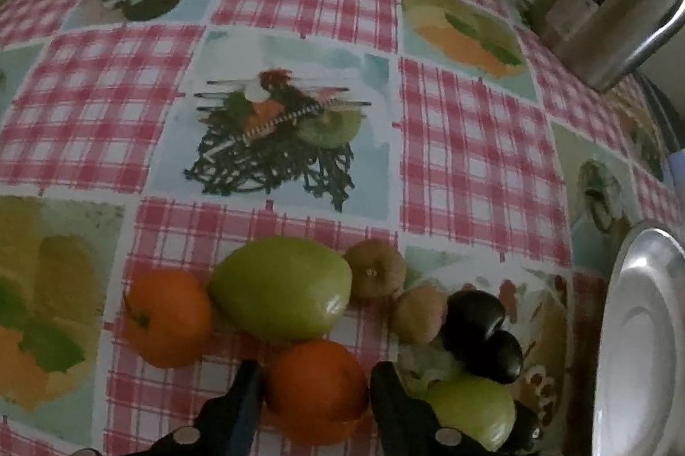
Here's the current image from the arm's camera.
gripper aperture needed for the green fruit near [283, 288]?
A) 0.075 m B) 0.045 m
B
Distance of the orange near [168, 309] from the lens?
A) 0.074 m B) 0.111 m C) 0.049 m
B
